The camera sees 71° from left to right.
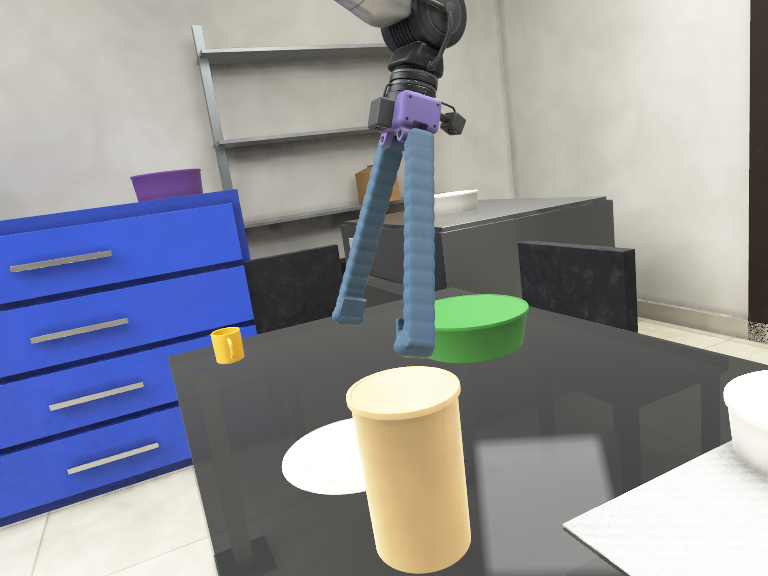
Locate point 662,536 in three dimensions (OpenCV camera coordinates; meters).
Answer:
(0.343, 0.306, 0.659)

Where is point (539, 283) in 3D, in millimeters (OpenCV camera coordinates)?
(562, -16, 1931)

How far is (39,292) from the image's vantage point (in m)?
2.173

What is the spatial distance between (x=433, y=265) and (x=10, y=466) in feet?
7.803

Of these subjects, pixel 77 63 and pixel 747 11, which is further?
pixel 77 63

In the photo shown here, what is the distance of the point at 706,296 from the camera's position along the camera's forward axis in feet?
10.956

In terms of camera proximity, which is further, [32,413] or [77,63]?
[77,63]

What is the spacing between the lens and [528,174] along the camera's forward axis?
4.579 metres

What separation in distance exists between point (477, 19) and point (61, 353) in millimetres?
3927

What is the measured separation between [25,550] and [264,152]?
2.707 m

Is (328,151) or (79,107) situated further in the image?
(328,151)

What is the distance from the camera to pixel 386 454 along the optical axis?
62.7 centimetres

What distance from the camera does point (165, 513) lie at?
2.183 meters

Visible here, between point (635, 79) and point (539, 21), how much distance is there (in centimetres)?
104.0

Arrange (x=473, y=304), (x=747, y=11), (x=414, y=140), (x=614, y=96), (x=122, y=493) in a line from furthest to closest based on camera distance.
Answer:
(x=614, y=96)
(x=747, y=11)
(x=122, y=493)
(x=473, y=304)
(x=414, y=140)

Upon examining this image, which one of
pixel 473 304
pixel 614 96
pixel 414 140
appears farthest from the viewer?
pixel 614 96

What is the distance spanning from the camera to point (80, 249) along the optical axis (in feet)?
7.265

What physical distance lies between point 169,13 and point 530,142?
286.1 cm

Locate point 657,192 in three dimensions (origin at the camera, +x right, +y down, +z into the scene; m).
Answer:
(1.791, -0.625, 3.497)

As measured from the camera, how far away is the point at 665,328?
11.464 ft

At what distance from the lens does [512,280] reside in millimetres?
2461

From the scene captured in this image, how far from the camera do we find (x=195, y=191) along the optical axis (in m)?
2.872

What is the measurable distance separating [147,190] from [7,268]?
0.822 metres
